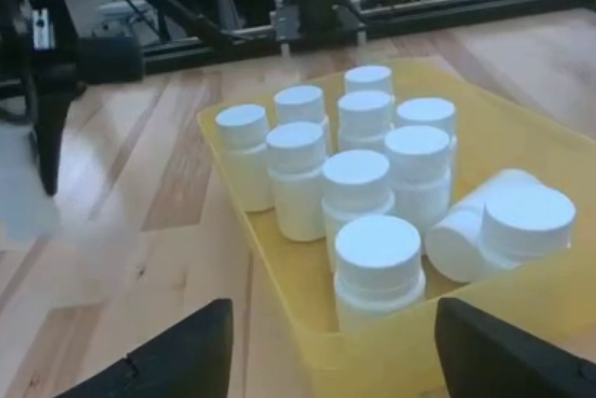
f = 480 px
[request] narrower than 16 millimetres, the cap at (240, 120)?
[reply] no
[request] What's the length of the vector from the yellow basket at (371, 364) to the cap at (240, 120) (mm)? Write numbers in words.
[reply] two hundred millimetres
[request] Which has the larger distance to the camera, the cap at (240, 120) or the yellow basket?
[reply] the cap
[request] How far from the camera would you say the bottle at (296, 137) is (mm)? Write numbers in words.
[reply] two hundred ninety millimetres
